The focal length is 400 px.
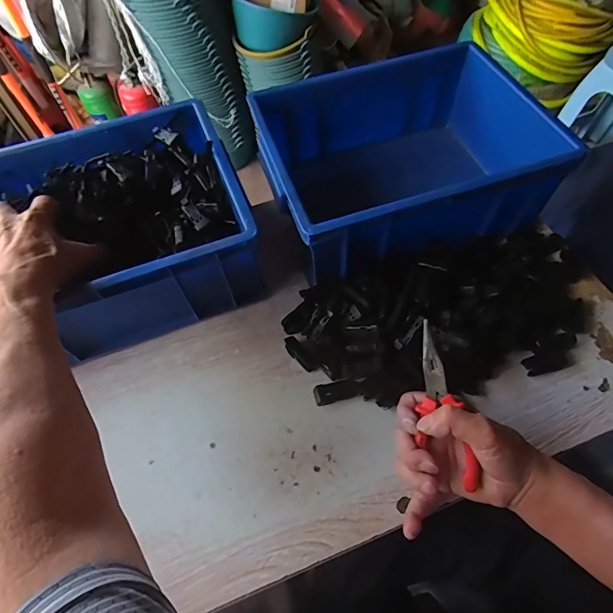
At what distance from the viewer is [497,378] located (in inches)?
17.60

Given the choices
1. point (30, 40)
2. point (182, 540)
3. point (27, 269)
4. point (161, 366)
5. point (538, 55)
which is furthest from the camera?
point (538, 55)

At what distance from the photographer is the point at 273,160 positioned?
473 millimetres

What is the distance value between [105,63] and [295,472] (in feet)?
5.201

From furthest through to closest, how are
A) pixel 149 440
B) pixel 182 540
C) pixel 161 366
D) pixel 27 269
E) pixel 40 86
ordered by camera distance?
pixel 40 86, pixel 161 366, pixel 149 440, pixel 182 540, pixel 27 269

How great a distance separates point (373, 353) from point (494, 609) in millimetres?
359

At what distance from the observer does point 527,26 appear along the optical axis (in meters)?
1.484

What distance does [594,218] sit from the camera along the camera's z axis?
0.806m

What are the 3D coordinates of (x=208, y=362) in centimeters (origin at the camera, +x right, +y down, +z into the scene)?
(-11.6, 6.7, 47.8)

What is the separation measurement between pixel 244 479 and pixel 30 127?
183.0cm

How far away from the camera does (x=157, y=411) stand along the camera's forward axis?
456mm

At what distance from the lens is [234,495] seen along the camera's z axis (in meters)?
0.406

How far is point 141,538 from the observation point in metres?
0.390

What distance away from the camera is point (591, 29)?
143.2 cm

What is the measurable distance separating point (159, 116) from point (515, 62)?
1658 millimetres

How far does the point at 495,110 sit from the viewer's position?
551mm

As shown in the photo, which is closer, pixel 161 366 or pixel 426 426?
pixel 426 426

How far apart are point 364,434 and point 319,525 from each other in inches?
3.86

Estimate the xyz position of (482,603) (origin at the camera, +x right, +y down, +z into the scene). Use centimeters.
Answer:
(21.8, 36.6, 49.9)

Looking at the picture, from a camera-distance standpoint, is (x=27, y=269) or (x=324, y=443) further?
(x=324, y=443)

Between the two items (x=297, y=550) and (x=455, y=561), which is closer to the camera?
(x=297, y=550)

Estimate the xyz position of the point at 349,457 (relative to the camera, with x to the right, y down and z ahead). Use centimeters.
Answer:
(4.5, 15.6, 41.9)

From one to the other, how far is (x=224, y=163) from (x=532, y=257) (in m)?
0.399
